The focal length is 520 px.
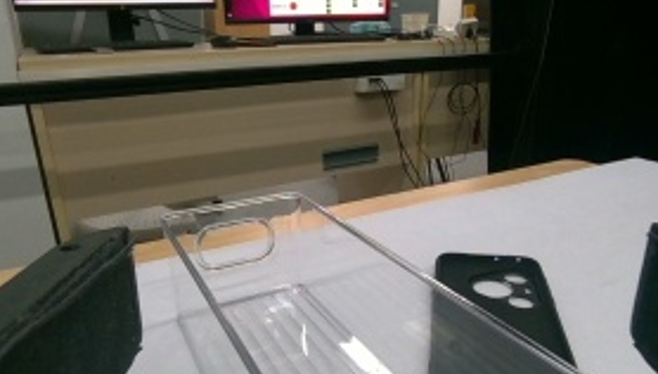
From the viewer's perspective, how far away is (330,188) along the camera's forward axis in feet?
7.397

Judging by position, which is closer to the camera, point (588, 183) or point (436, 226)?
point (436, 226)

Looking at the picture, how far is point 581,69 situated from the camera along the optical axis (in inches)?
63.30

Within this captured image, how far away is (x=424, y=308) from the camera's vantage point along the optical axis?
0.243 meters

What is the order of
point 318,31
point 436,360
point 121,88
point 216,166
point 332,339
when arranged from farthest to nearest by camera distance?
1. point 318,31
2. point 216,166
3. point 121,88
4. point 332,339
5. point 436,360

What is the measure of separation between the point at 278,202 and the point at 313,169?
1.354m

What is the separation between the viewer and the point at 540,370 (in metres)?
0.182

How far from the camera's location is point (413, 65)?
1376 millimetres

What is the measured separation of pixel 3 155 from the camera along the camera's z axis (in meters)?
1.245

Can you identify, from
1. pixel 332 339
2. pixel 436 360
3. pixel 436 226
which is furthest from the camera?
pixel 436 226

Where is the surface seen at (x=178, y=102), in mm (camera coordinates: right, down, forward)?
(-421, -234, 1451)

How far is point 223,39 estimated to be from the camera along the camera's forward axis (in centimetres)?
160.4

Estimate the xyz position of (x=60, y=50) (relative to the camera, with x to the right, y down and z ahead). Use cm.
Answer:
(-76.0, -38.4, 146.7)

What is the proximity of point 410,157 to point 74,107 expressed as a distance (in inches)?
43.09

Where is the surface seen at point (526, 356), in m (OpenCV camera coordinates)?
(0.073, 0.063, 0.187)

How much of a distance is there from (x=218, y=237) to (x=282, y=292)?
6.2cm

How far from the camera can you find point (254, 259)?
1.254 feet

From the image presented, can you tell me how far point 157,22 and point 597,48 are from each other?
1609 mm

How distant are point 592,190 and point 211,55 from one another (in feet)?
3.676

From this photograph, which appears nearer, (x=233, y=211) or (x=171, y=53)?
(x=233, y=211)

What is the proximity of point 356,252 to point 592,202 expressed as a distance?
0.372 meters

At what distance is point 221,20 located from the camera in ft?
6.083

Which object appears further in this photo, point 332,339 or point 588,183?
point 588,183
